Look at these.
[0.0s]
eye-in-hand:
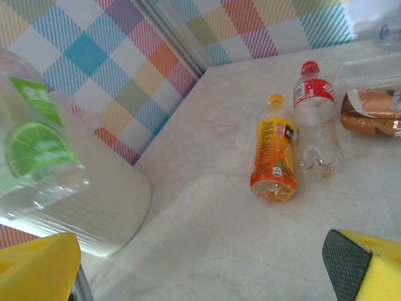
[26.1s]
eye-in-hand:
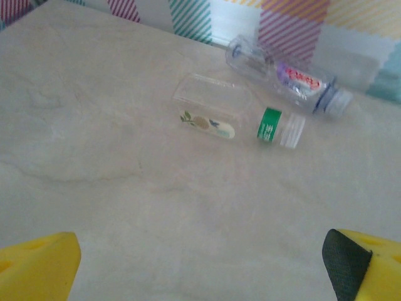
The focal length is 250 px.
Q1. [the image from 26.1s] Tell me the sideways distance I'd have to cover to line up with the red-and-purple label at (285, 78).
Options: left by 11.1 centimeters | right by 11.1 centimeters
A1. right by 11.1 centimeters

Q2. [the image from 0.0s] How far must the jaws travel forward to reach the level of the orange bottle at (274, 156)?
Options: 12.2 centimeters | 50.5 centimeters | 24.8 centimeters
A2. 24.8 centimeters

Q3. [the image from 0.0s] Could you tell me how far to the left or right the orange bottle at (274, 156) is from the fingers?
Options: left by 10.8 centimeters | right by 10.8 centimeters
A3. right by 10.8 centimeters

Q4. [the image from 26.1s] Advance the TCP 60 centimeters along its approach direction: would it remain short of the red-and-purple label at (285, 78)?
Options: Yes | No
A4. No

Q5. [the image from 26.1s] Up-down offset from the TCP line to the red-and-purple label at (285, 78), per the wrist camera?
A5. up by 1.7 centimeters

